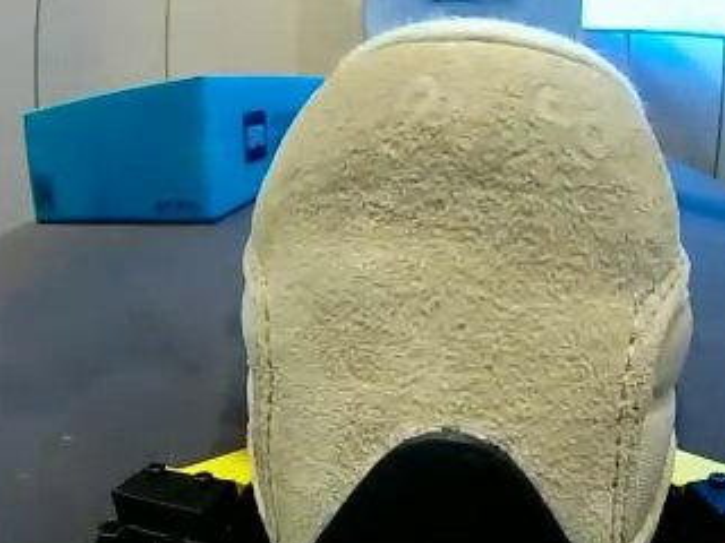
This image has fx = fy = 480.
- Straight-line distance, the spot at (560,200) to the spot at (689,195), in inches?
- 23.5 in
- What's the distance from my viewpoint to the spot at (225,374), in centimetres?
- 20.9 cm
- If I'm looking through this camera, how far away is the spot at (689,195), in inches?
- 19.8 in
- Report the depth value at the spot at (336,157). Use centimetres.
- 6.6 cm
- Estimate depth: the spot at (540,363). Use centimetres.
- 5.9 cm
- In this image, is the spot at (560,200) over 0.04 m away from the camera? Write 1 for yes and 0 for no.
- 1
